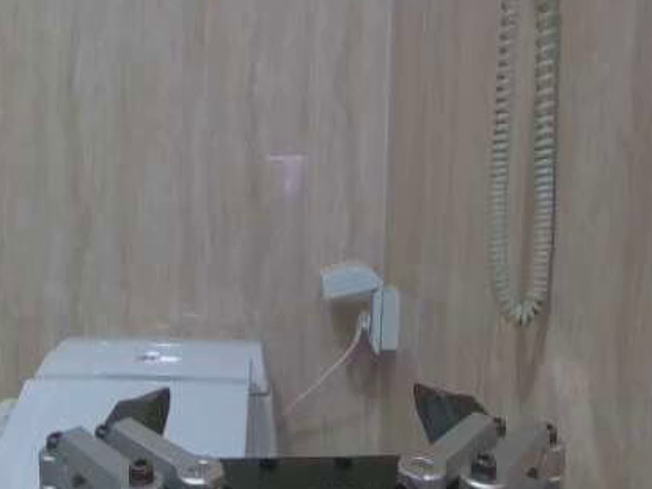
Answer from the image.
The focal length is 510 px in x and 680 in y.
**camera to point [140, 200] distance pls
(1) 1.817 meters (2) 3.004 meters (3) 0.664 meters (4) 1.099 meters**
4

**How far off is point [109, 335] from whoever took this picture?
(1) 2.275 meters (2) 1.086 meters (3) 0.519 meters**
2

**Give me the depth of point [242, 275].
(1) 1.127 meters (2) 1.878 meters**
1

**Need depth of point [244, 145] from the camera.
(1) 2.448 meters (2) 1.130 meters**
2

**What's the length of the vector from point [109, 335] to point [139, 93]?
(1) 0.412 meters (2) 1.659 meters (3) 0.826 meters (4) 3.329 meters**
1

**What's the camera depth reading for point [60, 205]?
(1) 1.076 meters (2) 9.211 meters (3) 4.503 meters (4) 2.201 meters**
1

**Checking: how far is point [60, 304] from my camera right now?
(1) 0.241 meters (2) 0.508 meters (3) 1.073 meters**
3

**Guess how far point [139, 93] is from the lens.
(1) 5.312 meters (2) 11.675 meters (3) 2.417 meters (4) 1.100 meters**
4

